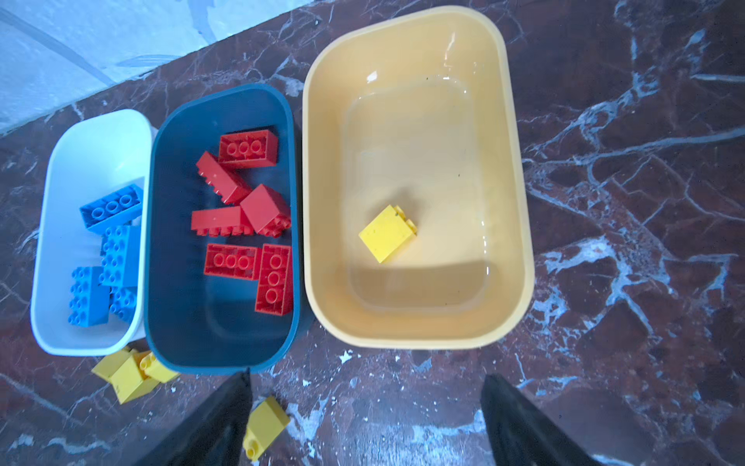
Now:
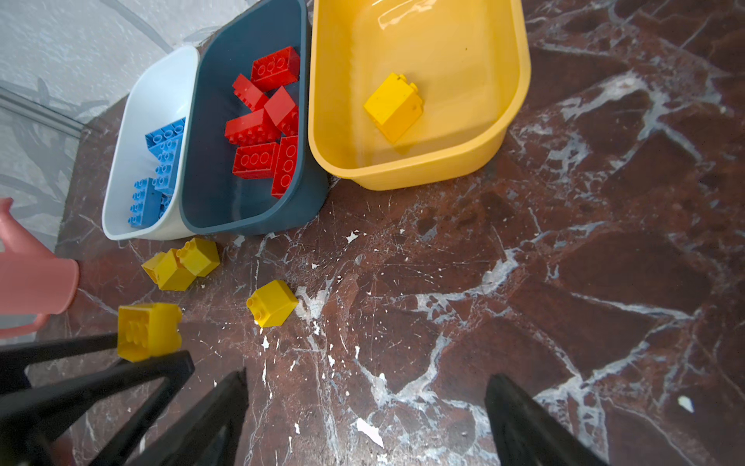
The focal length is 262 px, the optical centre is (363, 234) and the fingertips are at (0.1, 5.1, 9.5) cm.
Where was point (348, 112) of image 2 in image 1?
[338, 223]
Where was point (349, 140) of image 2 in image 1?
[340, 254]
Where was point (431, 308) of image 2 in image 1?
[427, 441]
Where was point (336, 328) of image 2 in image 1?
[332, 452]
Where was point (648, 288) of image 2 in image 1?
[608, 441]
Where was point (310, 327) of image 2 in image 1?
[304, 448]
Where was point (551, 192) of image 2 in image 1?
[534, 341]
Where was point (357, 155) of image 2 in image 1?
[347, 272]
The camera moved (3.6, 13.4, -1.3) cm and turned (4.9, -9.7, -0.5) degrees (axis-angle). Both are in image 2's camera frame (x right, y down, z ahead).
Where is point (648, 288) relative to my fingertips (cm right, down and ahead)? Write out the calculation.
In image 1: (608, 441)
Lens distortion: small
Corrected for the turn = (608, 441) rotated by (-4.9, 9.7, 0.5) degrees = (735, 536)
Shift in y = 536 - 288 = 248 px
Pixels from centre = 536 - 234 = 302 px
Depth = (focal length * move down - pixels from centre * move ahead) / shift = (262 * 13.4 - 302 * (-1.3)) / 248 = (3510.8 - (-392.6)) / 248 = 3903.4 / 248 = 15.7 cm
Right of the camera ~ 17.2 cm
Down from the camera ~ 3.0 cm
From the fingertips = (right, down, depth) - fingertips = (17.2, 3.0, 15.7) - (0.1, 5.1, 9.5) = (17.1, -2.1, 6.2) cm
Between the fingers? no
